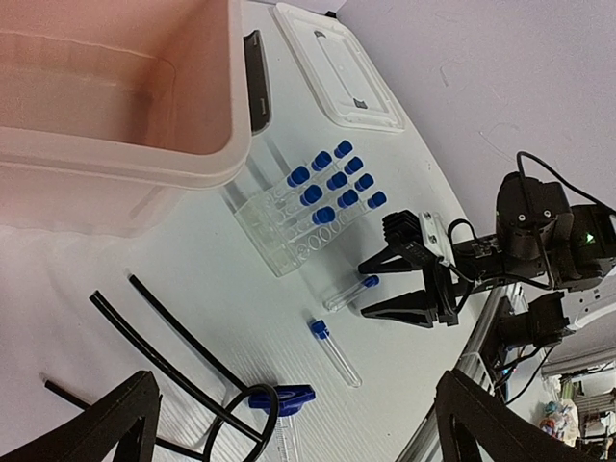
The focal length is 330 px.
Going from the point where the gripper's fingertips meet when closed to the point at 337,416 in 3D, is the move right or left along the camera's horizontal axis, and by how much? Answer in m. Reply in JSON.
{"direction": "right", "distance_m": 0.038}

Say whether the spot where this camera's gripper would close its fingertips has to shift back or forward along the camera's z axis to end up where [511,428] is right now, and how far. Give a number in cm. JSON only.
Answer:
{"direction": "back", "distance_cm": 3.8}

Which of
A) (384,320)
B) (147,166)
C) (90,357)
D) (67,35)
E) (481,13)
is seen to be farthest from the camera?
(481,13)

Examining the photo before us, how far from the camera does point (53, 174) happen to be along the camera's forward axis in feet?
0.411

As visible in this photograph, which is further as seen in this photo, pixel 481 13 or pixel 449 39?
pixel 449 39

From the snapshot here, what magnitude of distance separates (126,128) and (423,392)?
17.90 inches

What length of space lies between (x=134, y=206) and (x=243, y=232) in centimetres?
14.0

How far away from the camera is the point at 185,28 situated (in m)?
0.245

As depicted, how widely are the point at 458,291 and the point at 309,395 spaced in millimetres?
179

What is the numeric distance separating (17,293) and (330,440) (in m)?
0.299

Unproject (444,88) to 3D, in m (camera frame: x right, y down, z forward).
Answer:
(0.311, -0.294, 0.614)

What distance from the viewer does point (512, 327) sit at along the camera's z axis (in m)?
0.484

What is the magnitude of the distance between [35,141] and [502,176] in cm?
72.9

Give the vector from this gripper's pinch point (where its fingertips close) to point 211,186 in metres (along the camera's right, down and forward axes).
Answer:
(-0.039, -0.071, 0.051)

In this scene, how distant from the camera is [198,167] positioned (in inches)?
5.32

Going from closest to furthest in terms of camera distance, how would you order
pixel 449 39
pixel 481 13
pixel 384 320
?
1. pixel 384 320
2. pixel 481 13
3. pixel 449 39

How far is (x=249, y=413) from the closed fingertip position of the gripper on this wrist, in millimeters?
182

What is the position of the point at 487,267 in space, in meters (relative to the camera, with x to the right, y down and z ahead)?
(0.188, 0.041, 0.288)

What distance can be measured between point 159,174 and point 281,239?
0.185 m

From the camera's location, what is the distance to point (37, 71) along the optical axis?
226mm

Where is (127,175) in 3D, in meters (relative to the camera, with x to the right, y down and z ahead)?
(-0.069, -0.020, 0.120)

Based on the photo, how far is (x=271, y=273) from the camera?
0.311 m

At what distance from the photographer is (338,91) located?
0.516 meters

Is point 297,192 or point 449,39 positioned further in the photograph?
point 449,39

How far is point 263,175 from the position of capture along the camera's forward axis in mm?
353

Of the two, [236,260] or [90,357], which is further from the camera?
[236,260]

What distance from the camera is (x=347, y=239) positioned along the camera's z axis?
39.1 cm
